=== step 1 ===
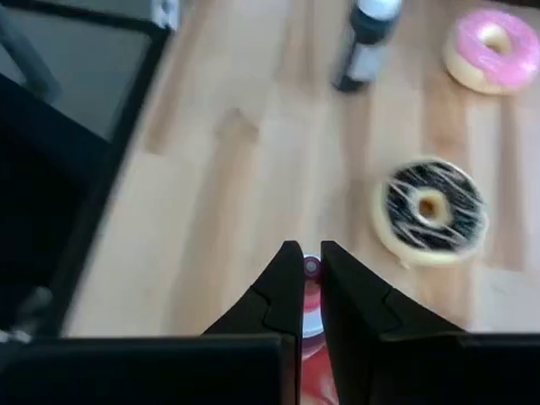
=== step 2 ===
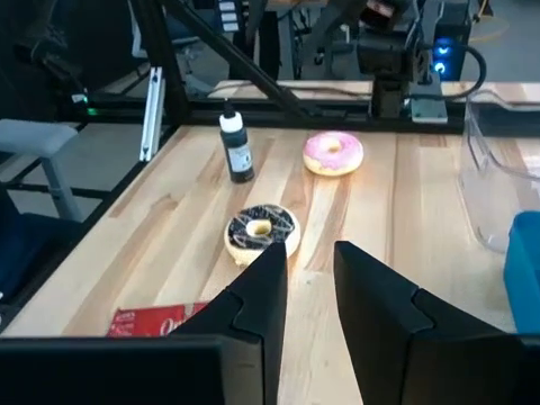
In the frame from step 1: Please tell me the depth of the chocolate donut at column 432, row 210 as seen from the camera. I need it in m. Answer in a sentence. The chocolate donut at column 432, row 210 sits 0.256 m from the camera.
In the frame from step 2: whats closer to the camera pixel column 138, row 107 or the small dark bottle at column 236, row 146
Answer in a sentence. Checking pixel column 138, row 107 against the small dark bottle at column 236, row 146, the one with less depth is the small dark bottle at column 236, row 146.
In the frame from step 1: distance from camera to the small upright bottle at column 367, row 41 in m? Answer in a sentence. The small upright bottle at column 367, row 41 appears at a camera distance of 0.258 m.
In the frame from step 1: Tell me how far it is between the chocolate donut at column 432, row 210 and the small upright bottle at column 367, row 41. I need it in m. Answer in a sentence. The straight-line distance between the chocolate donut at column 432, row 210 and the small upright bottle at column 367, row 41 is 0.131 m.
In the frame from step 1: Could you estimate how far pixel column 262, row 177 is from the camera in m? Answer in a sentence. Looking through the camera, pixel column 262, row 177 is about 0.288 m away.
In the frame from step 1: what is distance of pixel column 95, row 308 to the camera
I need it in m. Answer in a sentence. The camera is separated from pixel column 95, row 308 by 0.252 m.
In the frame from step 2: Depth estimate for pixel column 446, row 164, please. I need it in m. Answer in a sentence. Relative to the camera, pixel column 446, row 164 sits at a depth of 0.483 m.
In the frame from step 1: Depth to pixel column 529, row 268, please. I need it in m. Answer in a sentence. The distance between the lens and pixel column 529, row 268 is 0.266 m.
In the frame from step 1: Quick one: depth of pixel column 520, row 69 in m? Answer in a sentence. The z-distance from the camera to pixel column 520, row 69 is 0.303 m.
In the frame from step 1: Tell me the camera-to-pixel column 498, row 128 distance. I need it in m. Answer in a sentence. From where the picture was taken, pixel column 498, row 128 is about 0.308 m away.
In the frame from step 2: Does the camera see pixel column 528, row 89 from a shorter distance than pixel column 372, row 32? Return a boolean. false
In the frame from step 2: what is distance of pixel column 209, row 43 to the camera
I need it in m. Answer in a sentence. Pixel column 209, row 43 sits 0.549 m from the camera.
